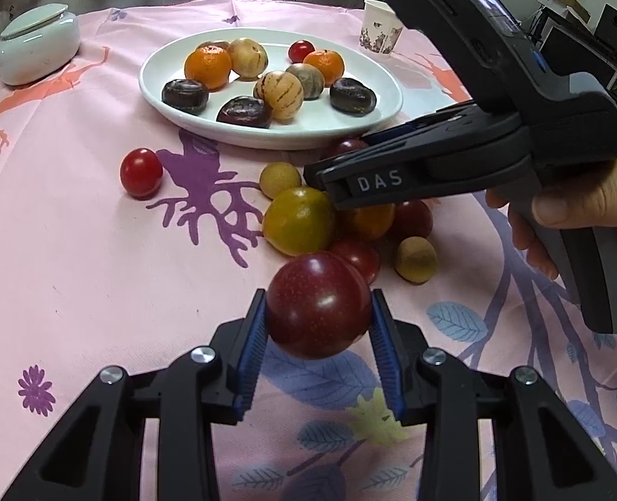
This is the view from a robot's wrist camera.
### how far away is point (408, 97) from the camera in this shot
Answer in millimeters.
336 mm.

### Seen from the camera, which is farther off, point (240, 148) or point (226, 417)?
Point (240, 148).

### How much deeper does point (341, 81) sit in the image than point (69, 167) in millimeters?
83 mm.

